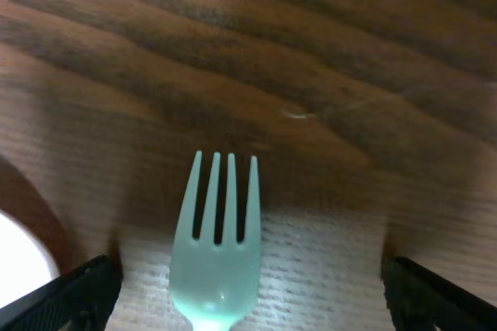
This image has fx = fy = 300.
For the fingers to line up with the white plastic fork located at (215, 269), the hand should shift 8 mm left.
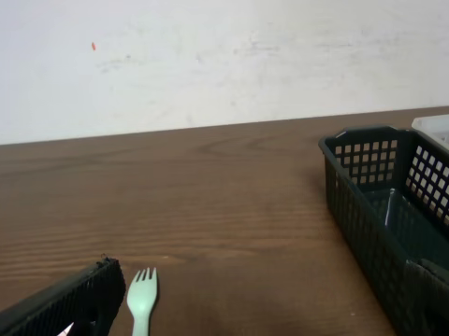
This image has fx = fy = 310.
For the fingers to line up with the white fork, the hand should shift 107 mm left.
